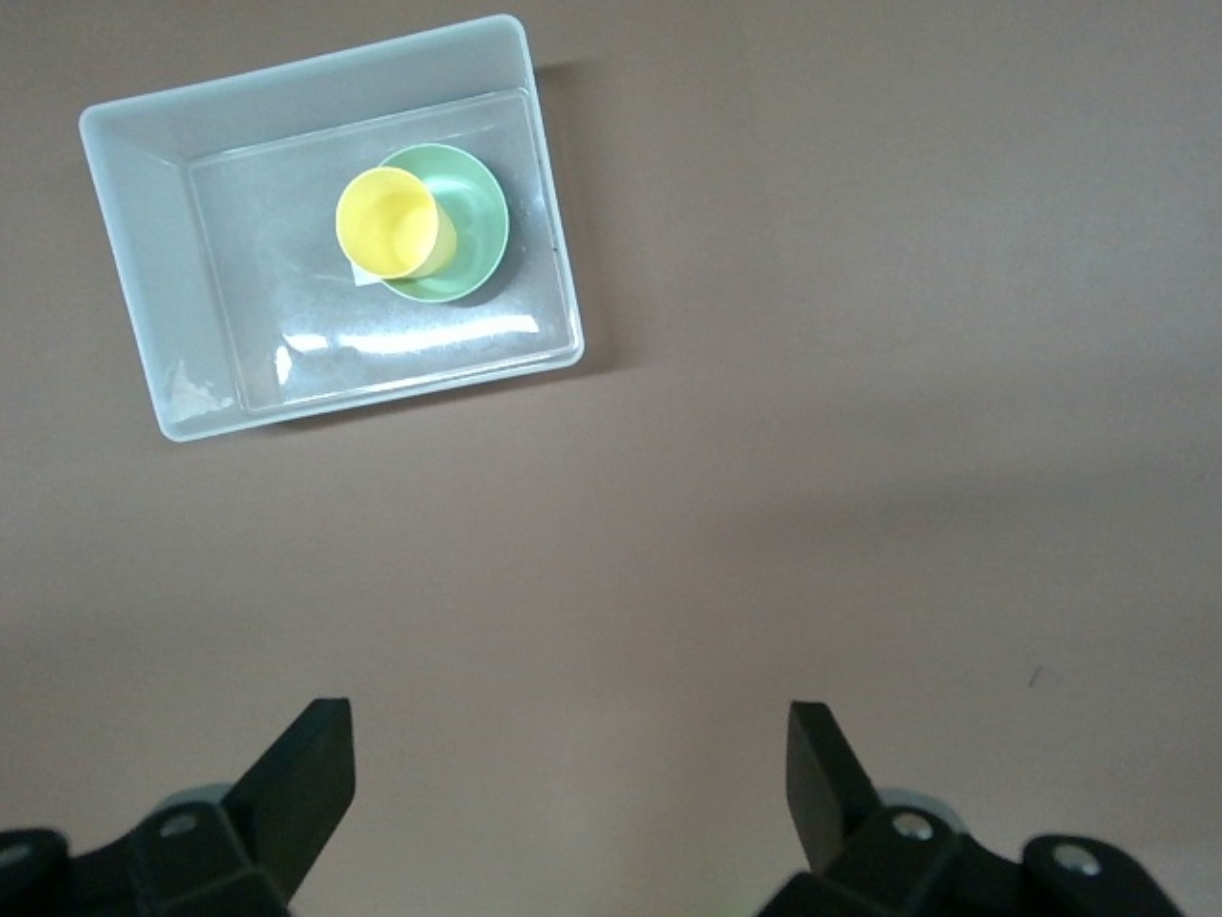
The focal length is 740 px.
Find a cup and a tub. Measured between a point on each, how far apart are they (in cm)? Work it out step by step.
Cup: pixel (386, 218), depth: about 56.9 cm
Tub: pixel (144, 251), depth: about 55.2 cm
Gap across the image: about 18.0 cm
Depth gap = 56.9 - 55.2 = 1.7 cm
Straight-line distance = sqrt(gap across the image^2 + depth gap^2) = sqrt(18.0^2 + 1.7^2) = 18.1 cm
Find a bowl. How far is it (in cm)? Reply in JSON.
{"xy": [480, 218], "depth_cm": 61.1}
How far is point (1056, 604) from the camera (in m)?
0.64
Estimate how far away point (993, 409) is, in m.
0.62
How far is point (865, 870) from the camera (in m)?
0.10
